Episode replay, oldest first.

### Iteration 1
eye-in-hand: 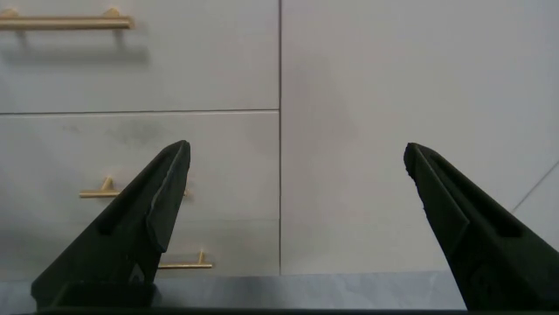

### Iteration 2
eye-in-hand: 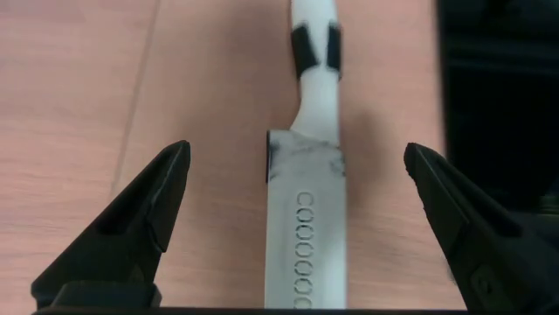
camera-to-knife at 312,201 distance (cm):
17.7
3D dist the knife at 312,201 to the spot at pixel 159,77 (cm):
14.6
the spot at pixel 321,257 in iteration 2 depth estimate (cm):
16.8
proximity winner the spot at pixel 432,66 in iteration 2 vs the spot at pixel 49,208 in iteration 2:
spot at pixel 49,208 in iteration 2
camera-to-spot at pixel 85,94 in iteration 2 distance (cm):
20.8
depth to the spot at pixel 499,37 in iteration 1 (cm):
28.8
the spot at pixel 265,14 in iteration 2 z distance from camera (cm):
23.4
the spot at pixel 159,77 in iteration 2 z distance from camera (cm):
21.4
